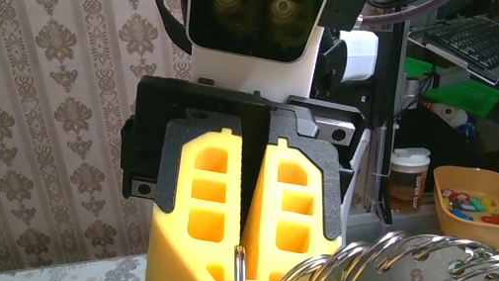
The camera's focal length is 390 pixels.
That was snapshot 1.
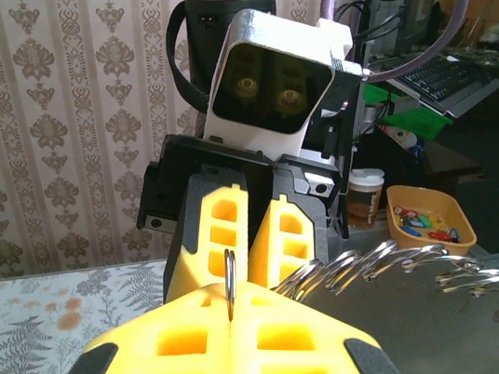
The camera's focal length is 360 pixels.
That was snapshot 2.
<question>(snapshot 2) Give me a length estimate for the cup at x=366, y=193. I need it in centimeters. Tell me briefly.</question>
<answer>Approximately 13.7 cm.</answer>
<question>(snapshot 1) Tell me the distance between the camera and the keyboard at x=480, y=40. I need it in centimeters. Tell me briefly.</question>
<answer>About 72.8 cm.</answer>
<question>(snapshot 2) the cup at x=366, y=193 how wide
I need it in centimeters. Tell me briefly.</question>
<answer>Probably around 7.3 cm.</answer>
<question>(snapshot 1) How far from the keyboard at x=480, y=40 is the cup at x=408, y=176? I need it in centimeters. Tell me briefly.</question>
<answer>Roughly 30.3 cm in a straight line.</answer>
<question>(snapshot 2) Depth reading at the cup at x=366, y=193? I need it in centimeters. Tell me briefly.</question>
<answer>Roughly 86.1 cm from the viewpoint.</answer>
